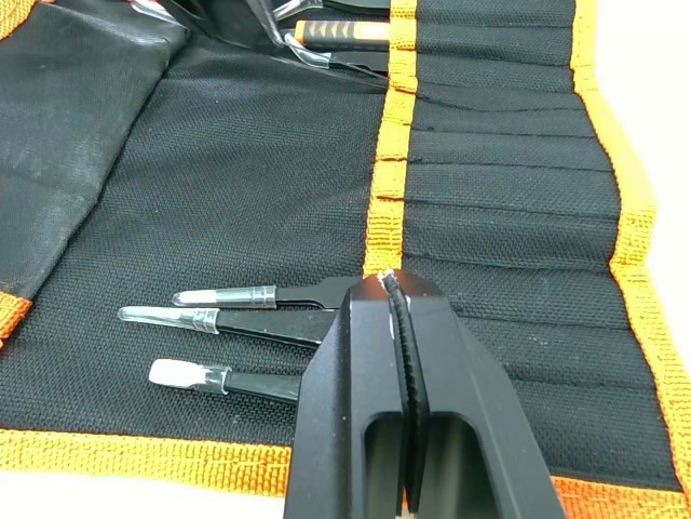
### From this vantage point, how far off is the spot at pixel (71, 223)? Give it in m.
0.117

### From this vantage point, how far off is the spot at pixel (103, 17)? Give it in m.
0.156

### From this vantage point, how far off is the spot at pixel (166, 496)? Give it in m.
0.086

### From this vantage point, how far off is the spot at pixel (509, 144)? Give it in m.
0.134

